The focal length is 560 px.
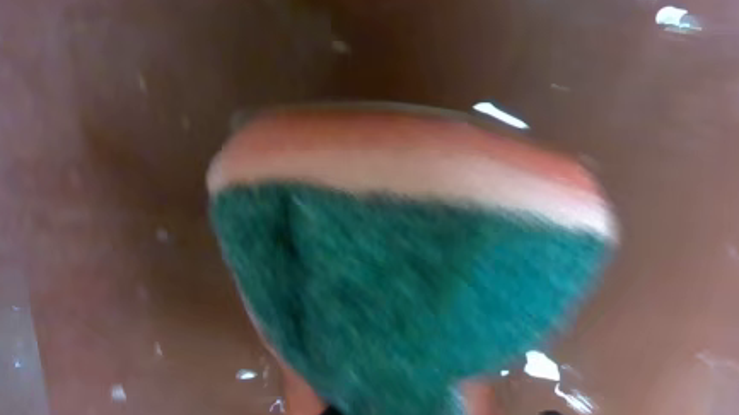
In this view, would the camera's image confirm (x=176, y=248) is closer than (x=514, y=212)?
No

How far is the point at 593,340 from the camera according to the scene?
10.2 centimetres

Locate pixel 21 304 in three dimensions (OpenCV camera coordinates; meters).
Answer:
(-0.062, 0.018, 0.107)

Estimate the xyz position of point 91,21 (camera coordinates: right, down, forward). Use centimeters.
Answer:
(-4.1, -2.8, 9.0)

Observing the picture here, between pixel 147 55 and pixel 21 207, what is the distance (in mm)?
35

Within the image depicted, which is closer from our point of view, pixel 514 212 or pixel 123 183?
pixel 514 212

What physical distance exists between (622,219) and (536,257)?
3.2 centimetres

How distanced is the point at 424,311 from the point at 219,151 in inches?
1.75

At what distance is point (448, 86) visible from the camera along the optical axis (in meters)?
0.089

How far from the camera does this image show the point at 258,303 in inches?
3.13

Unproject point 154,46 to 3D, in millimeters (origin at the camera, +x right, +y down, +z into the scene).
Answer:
(-32, -24, 91)

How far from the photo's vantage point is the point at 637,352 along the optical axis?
10.2 centimetres

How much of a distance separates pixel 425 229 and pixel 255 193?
0.022 meters

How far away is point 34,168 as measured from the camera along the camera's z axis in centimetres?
9.9

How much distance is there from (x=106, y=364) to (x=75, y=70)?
0.178 ft

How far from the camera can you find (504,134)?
9.1cm

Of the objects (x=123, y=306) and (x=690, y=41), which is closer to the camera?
(x=690, y=41)

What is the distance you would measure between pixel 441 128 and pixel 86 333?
77mm

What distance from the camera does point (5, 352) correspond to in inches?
4.37

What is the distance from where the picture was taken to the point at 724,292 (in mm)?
97

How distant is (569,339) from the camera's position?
10.2 centimetres
